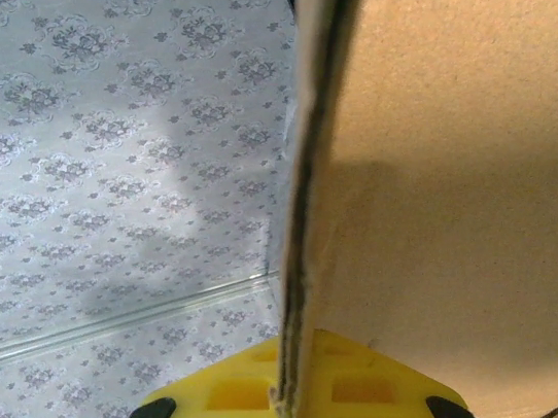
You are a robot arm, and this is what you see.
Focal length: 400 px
[request] How much distance separates the camera from the surface at x=242, y=89? A rough figure will do. Say it as you would aloud.
[reply] five hundred thirty millimetres
[request] I want to know how far the surface at x=88, y=388 is from the camera. A rough figure will do. Say it as you would aloud.
[reply] seven hundred ninety-three millimetres
[request] Going by depth from the camera, is the surface at x=244, y=125 the nearer one relative to the surface at x=211, y=323? Write 1 for yes and 0 for no.
[reply] 1
[request] What's the distance to the surface at x=150, y=119 from the camera position? A rough figure will do. Say it as you would aloud.
[reply] five hundred twenty-two millimetres
[request] Depth estimate for the surface at x=127, y=344, please. A rough figure will do. Say it as you would aloud.
[reply] eight hundred forty-nine millimetres
